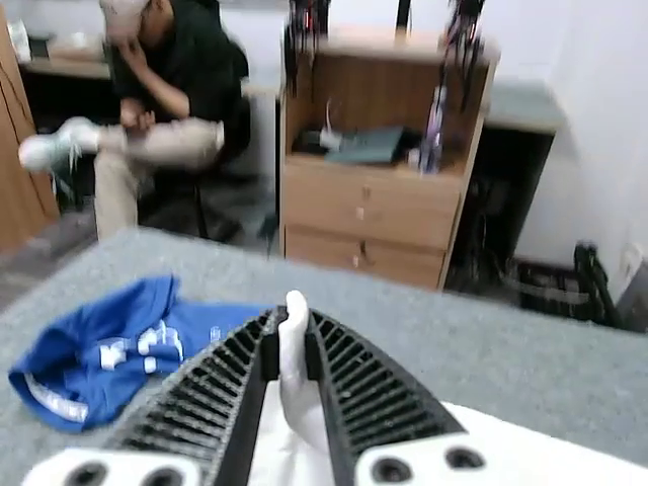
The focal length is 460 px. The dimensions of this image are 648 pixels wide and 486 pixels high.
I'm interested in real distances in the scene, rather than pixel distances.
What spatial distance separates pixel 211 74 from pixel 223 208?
75.1 centimetres

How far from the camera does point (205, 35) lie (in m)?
1.367

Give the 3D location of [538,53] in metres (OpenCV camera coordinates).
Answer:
(0.763, -0.622, 1.563)

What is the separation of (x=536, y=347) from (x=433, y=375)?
12.9 cm

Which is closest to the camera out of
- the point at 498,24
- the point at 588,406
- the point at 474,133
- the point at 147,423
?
the point at 147,423

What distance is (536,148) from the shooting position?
142.5 centimetres

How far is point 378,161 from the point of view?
1271 mm

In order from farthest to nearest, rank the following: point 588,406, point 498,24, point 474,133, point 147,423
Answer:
point 498,24 > point 474,133 > point 588,406 > point 147,423

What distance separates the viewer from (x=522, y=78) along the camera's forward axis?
5.307 feet

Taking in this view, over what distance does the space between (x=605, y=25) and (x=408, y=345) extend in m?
1.371

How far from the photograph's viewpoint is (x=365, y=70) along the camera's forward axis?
51.59 inches

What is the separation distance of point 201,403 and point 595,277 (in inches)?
62.32

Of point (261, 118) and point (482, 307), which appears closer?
point (482, 307)

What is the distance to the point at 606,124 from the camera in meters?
1.433

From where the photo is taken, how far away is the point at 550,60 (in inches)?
61.39

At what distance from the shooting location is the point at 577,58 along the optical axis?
1.493m

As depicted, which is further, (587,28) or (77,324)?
(587,28)

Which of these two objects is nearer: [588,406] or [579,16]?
[588,406]

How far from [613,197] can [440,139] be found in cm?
65.1

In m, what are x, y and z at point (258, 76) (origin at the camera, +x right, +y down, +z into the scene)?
(-0.191, -0.572, 1.642)

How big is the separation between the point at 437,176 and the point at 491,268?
23.40 inches

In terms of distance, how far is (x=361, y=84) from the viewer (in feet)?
4.378

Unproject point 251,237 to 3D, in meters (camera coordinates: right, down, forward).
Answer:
(-0.245, 0.001, 1.859)
